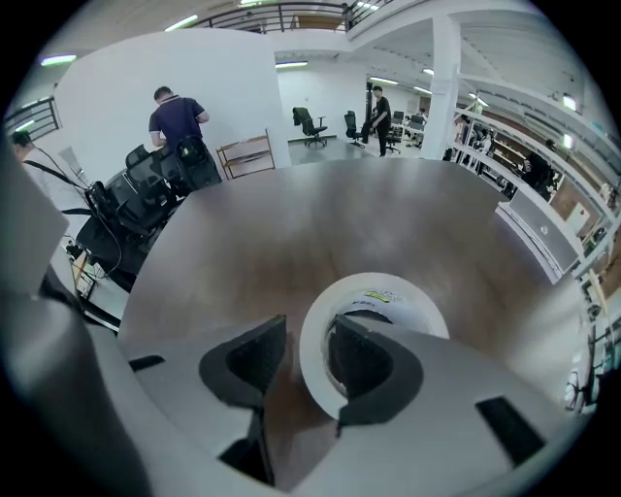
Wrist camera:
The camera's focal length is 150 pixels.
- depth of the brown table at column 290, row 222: 0.250 m.
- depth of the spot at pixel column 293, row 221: 0.251 m.
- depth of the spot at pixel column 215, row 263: 0.202 m.
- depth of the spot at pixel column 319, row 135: 3.908 m.
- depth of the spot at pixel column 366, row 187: 0.315 m.
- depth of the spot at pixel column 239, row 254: 0.210 m.
